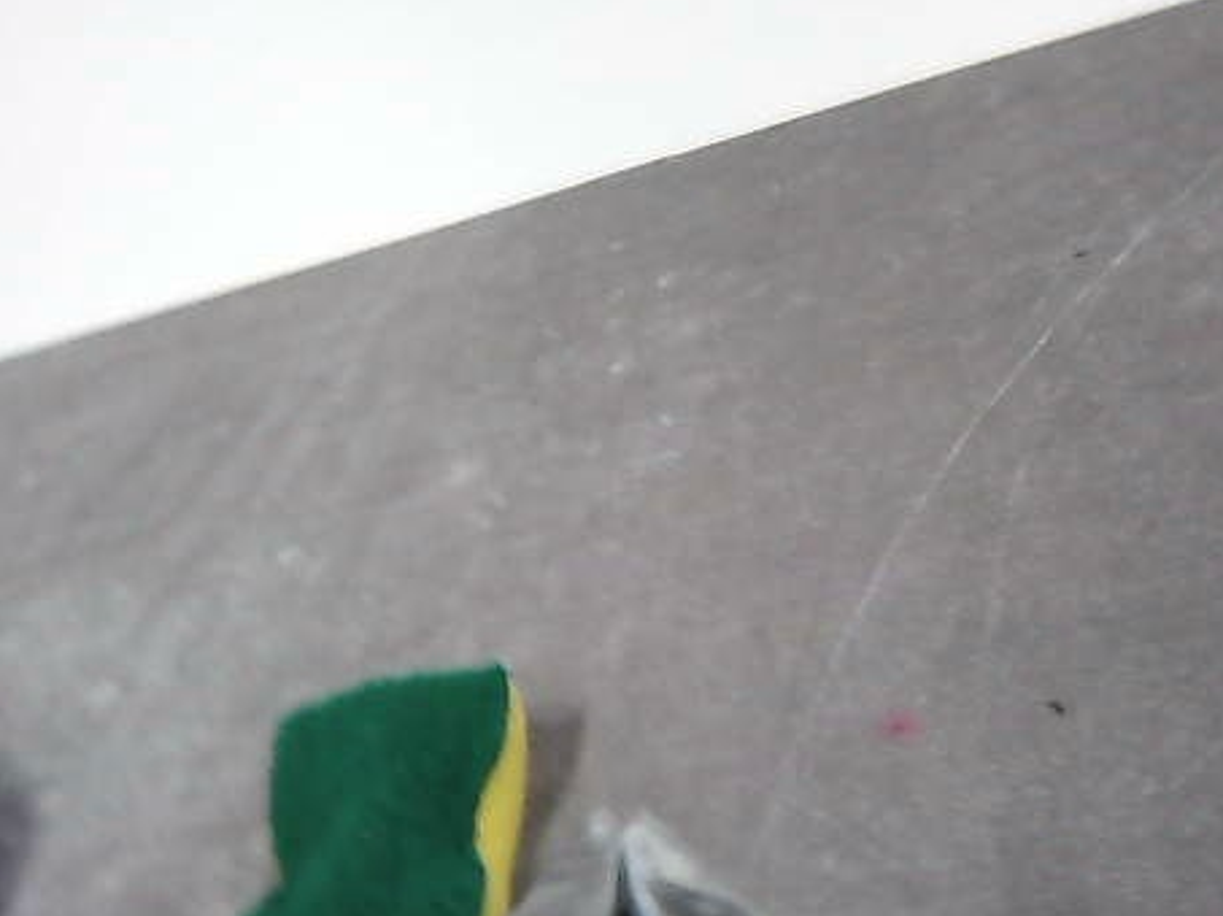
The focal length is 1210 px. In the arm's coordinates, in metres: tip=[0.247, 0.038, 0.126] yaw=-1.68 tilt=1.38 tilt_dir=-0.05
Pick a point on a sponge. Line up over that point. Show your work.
Sponge: at (400, 776)
Going straight down, the gripper lands: below the image
Offset right in the image: about -0.077 m
Offset up in the image: about 0.128 m
Image right, in the arm's axes = (cos(yaw), sin(yaw)) = (cos(-1.68), sin(-1.68)) = (-0.109, -0.994)
Image up, in the arm's axes = (-sin(yaw), cos(yaw)) = (0.994, -0.109)
Move = offset right * image right + offset up * image up = -0.077 * (-0.109, -0.994) + 0.128 * (0.994, -0.109) = (0.136, 0.063) m
Goal = tip + move = (0.247, 0.038) + (0.136, 0.063) = (0.383, 0.101) m
Length of the move = sqrt(0.136^2 + 0.063^2) = 0.150 m
Lined up already (within 0.02 m)? 0.150 >= 0.02, so no
